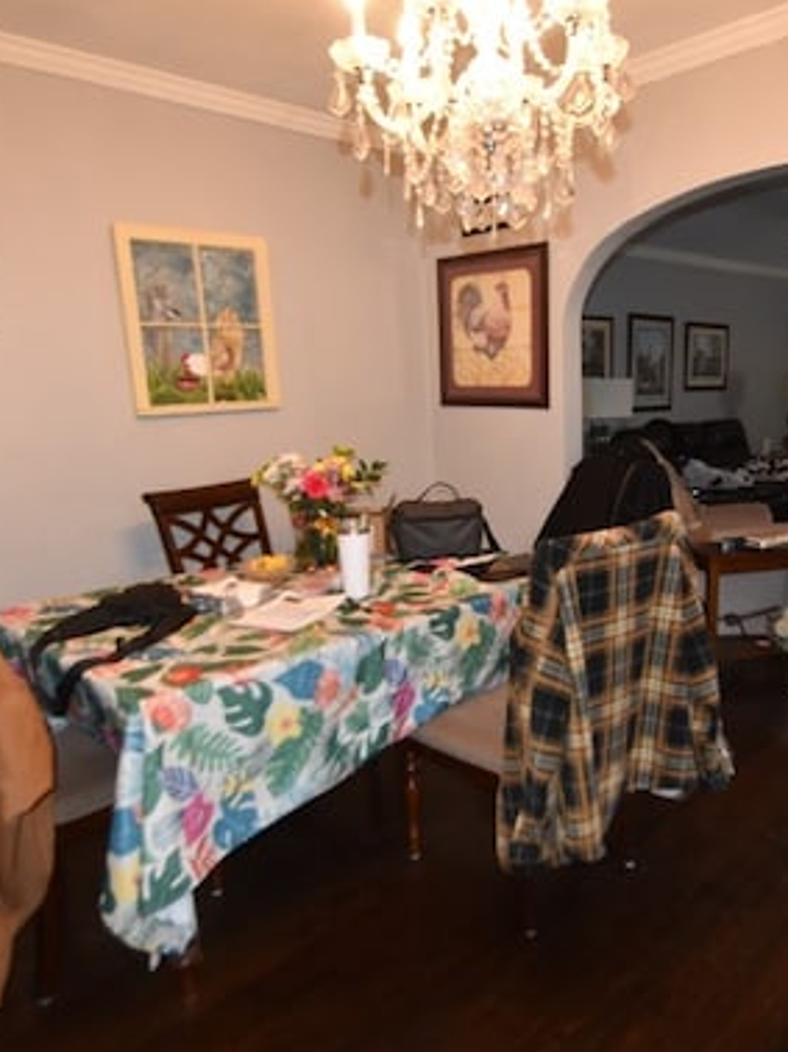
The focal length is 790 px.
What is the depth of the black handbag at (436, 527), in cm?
259.6
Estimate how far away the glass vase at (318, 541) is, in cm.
232.6
